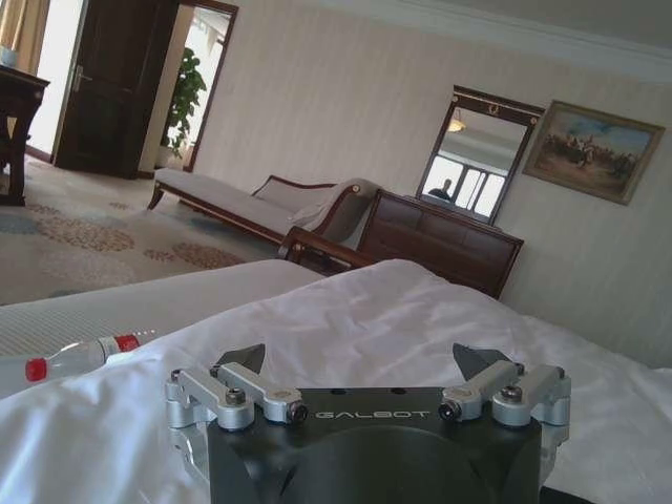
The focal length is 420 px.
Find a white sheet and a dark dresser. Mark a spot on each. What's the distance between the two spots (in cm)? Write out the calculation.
White sheet: pixel (85, 440), depth: about 31.1 cm
Dark dresser: pixel (465, 251), depth: about 309.2 cm
Gap across the image: about 116.0 cm
Depth gap = 309.2 - 31.1 = 278.1 cm
Total distance = sqrt(gap across the image^2 + depth gap^2) = sqrt(116.0^2 + 278.1^2) = 301.3 cm
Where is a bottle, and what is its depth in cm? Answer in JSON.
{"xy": [80, 357], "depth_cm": 60.5}
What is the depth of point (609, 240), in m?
3.191
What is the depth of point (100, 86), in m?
4.003
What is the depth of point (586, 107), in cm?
317.3
